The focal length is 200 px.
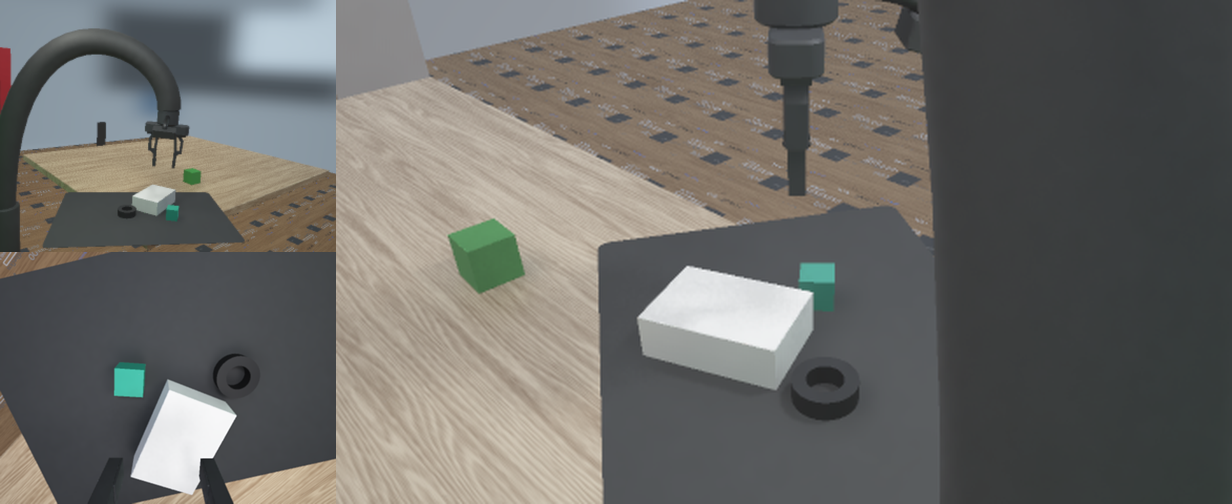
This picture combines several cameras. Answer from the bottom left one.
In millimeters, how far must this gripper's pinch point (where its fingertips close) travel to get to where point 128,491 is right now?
240

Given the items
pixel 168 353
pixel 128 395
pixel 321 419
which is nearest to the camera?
pixel 128 395

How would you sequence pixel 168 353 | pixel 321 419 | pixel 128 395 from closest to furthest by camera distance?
pixel 128 395
pixel 168 353
pixel 321 419

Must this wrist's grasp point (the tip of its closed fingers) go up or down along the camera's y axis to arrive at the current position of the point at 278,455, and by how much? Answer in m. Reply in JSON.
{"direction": "down", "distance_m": 0.066}

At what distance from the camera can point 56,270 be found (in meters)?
0.228

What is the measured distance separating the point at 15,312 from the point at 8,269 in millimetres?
1087

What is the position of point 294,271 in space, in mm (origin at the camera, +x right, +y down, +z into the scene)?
(153, -128, 242)

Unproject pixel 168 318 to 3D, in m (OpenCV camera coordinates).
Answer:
(0.000, -0.074, 0.250)

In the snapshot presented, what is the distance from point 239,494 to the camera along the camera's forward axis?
0.338 meters

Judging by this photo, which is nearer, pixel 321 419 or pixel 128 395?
pixel 128 395

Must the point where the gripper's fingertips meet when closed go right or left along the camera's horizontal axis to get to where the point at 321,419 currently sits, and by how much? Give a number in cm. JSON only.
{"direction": "right", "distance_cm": 23.7}

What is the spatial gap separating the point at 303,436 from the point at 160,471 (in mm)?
228

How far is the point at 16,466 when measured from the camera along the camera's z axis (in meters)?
0.301

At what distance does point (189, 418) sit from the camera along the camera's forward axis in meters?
0.243

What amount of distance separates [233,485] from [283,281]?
0.312m

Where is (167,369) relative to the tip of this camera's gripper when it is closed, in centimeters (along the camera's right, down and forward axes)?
(0.4, -6.9, 13.9)

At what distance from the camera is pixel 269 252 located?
0.234 m

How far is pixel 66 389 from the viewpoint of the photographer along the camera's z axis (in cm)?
26.9

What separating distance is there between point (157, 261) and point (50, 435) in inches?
10.84

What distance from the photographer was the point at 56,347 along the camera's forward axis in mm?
253

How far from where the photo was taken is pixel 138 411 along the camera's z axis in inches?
11.18

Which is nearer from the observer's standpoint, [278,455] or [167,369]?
[167,369]

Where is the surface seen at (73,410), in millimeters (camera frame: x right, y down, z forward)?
(-132, 44, 278)

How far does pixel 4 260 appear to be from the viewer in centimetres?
98.9

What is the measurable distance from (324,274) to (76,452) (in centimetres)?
41.0
